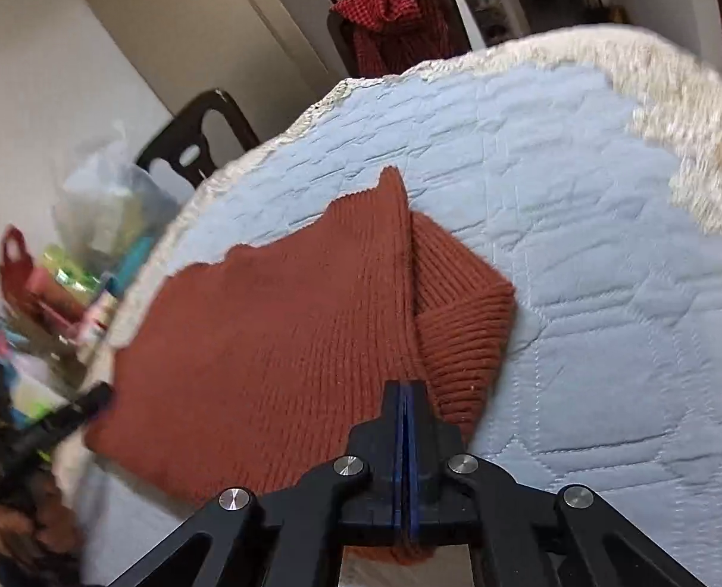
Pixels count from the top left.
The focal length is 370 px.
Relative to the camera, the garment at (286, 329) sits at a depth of 0.193 meters.
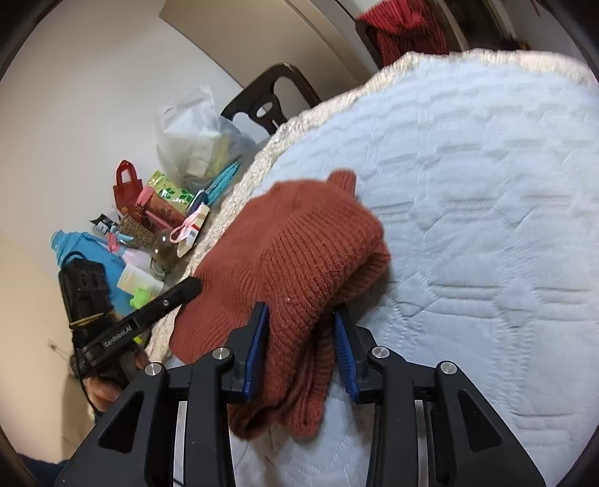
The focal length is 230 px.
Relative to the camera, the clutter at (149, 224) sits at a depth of 0.668 meters.
